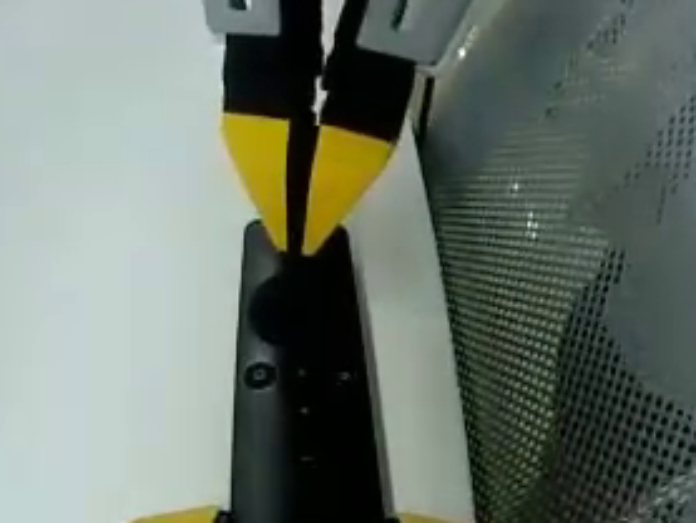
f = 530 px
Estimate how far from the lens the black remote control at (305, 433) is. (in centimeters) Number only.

13.0

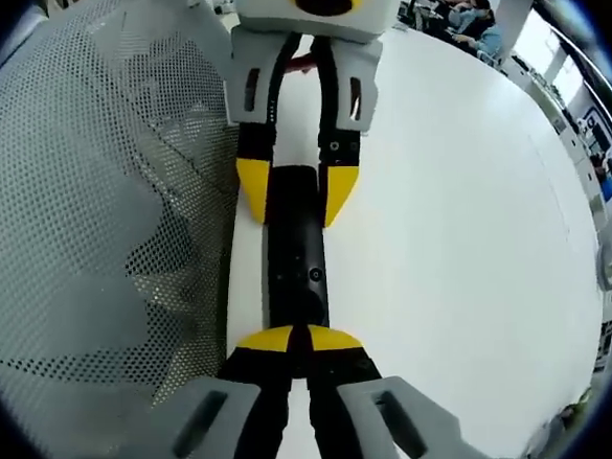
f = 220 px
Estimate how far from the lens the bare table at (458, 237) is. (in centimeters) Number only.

16.6

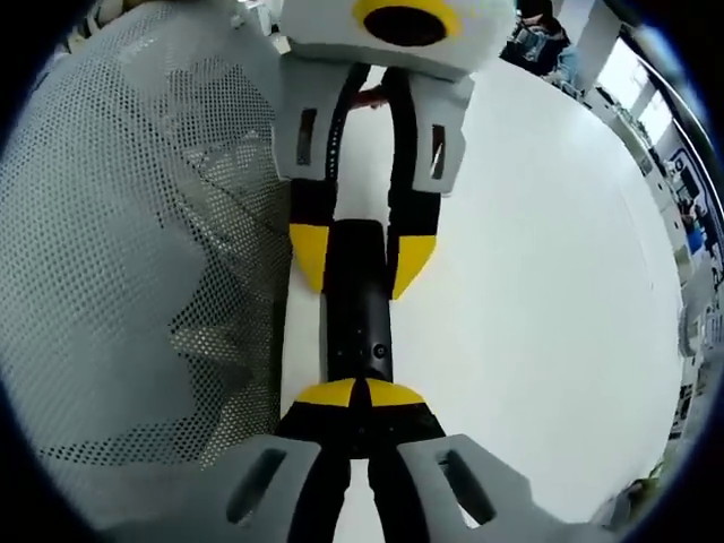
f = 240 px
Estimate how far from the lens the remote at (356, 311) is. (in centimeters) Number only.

13.4

